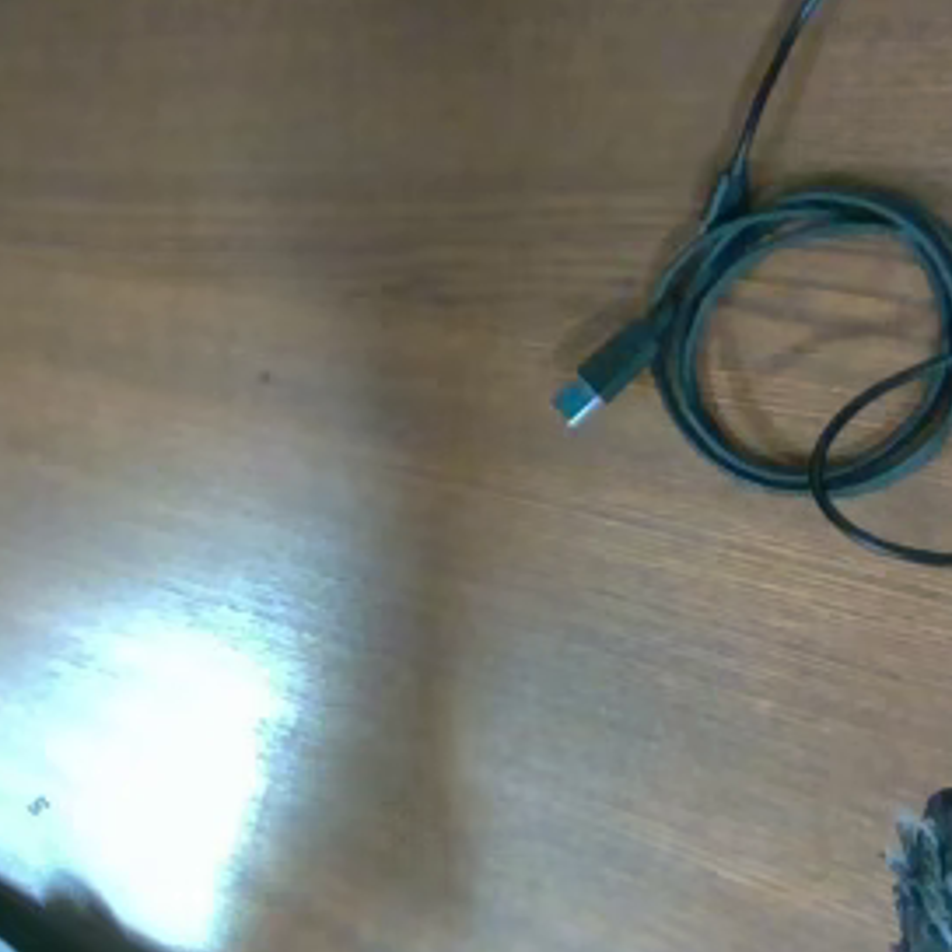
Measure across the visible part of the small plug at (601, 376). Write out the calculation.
Real span ≈ 3.8 cm
Endpoints: (561, 412), (653, 331)
Span in the image = √((653 - 561)² + (412 - 331)²) = 123 px
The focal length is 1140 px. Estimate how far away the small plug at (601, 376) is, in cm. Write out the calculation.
Distance = focal length · real span / span in the image = 1140 · 3.8 / 123 = 35.2 cm
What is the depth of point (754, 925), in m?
0.353
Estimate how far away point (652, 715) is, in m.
0.368
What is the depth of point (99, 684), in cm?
52.1
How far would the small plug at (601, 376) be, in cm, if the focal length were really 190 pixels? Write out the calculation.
Distance = focal length · real span / span in the image = 190 · 3.8 / 123 = 5.9 cm
